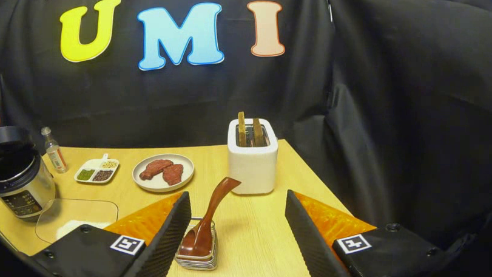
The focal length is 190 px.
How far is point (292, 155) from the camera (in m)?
0.62
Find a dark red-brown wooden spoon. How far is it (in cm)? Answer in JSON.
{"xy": [218, 199], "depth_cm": 27.3}
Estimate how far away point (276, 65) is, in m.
0.84
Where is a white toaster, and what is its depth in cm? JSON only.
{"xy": [252, 162], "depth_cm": 42.2}
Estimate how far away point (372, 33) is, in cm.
61.5
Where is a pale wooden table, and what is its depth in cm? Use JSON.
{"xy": [261, 256], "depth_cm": 26.0}
